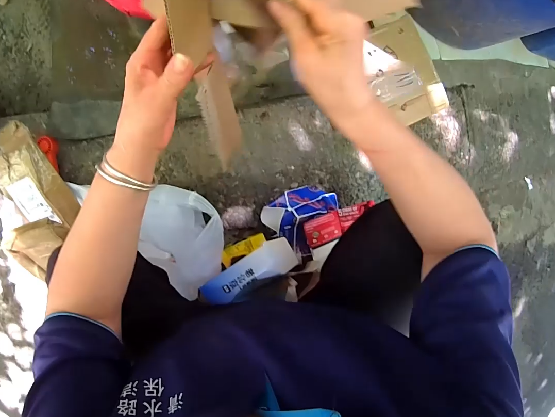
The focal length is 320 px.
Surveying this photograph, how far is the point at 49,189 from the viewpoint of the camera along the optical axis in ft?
1.582

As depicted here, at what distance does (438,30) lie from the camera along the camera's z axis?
59.4 cm

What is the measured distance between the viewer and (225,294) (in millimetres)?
514

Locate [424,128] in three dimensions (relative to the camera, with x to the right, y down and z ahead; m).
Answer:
(0.352, -0.175, 0.678)

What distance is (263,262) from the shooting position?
21.23 inches

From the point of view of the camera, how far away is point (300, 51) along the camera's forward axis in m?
0.242

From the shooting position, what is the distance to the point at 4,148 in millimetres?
439

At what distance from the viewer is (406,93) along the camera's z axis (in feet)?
1.752

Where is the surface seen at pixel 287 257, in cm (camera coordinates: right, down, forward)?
(1.9, 8.5, 55.0)

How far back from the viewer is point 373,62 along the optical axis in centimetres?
52.6

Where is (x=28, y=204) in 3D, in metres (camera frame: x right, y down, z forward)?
(-0.474, 0.007, 0.476)

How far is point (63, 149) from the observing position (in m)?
0.545
